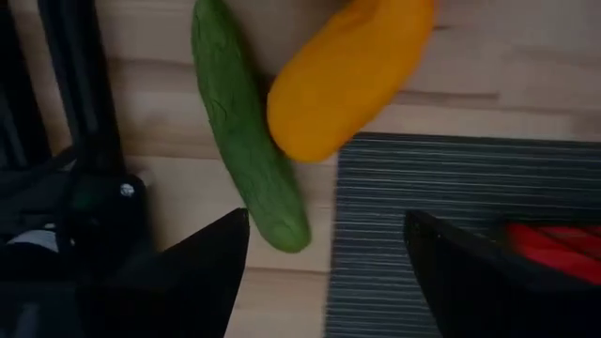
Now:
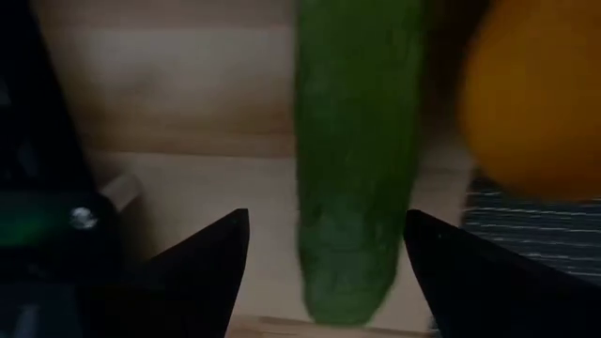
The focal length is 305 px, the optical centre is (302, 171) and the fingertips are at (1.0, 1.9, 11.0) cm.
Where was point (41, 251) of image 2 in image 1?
[100, 209]
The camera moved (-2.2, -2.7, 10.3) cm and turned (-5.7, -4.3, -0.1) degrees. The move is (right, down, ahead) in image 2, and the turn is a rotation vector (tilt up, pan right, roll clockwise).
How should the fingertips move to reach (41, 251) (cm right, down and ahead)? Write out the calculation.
Same point in image 1: (100, 209)
Lens distortion: small
Without the rotation = (100, 209) rotated by (5.7, 4.3, 0.1) degrees = (133, 177)
Shift in x = 133 - 41 = 92 px
Pixels from centre = 133 - 302 = -169 px
Depth = (focal length × move right - pixels from centre × move ahead) / shift = (305 × (-2.2) - (-169) × 10.3) / 92 = (-671 - (-1740.7)) / 92 = 1069.7 / 92 = 11.6 cm
Right of the camera ≈ -10.1 cm
Down from the camera ≈ 3.1 cm
From the fingertips = (right, down, depth) - fingertips = (-10.1, 3.1, 11.6) - (1.0, 1.9, 11.0) = (-11.1, 1.2, 0.6) cm
Between the fingers? no
